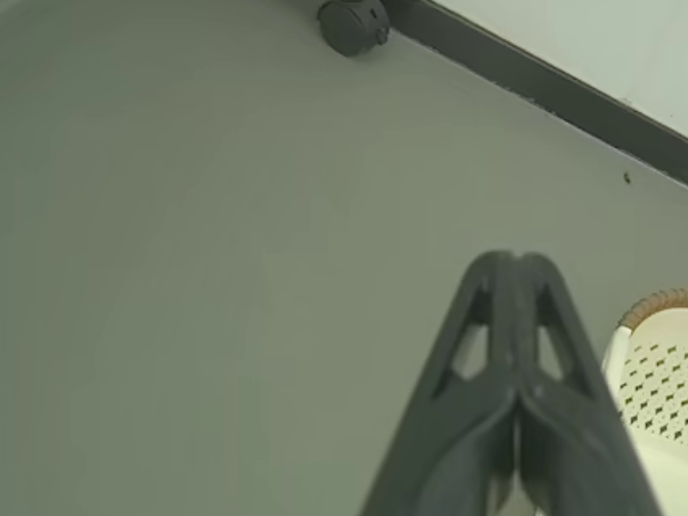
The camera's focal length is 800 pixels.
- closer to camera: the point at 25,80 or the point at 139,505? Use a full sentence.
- Looking at the point at 25,80 and the point at 139,505, the camera sits closer to the point at 139,505.
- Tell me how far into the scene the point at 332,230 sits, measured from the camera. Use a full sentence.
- The point at 332,230 has a depth from the camera of 25.3 inches.
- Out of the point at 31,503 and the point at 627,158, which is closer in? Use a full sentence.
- Of the point at 31,503 and the point at 627,158, the lower depth value goes to the point at 31,503.
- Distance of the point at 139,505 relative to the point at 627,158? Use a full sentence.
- From the point at 627,158 to the point at 139,505 it is 21.2 inches.
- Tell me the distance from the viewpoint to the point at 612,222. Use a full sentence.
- The picture puts the point at 612,222 at a depth of 27.9 inches.
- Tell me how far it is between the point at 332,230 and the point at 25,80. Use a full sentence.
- The point at 25,80 lies at a distance from the point at 332,230 of about 10.4 inches.
